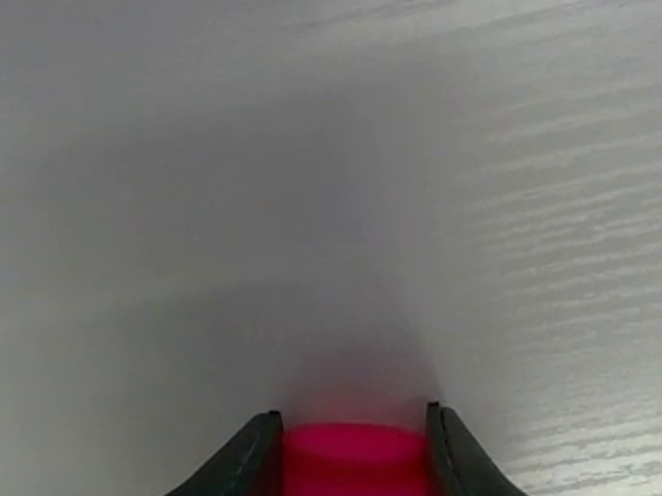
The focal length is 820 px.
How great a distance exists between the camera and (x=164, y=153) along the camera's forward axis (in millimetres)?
143

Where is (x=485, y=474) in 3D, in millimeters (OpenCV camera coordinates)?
(20, 30, 105)

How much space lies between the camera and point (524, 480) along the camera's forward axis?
0.150 meters

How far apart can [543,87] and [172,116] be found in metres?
0.062

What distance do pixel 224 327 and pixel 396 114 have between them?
48 mm

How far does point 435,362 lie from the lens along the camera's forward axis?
147 mm

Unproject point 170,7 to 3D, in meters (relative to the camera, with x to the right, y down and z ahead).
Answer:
(-0.026, -0.039, 0.138)

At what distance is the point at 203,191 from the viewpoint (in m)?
0.144

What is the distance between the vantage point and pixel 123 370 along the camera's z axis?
0.152 meters

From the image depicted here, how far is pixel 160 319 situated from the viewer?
0.149 meters

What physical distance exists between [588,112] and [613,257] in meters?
0.025

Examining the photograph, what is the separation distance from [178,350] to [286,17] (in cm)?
6.1

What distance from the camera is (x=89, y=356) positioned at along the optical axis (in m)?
0.152

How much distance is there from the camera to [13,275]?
150 millimetres

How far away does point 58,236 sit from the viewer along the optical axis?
0.148m

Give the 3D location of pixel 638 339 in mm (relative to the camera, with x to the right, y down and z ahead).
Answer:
(55, 16, 143)

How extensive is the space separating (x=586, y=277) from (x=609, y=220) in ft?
0.035

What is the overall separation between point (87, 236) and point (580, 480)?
10.1cm
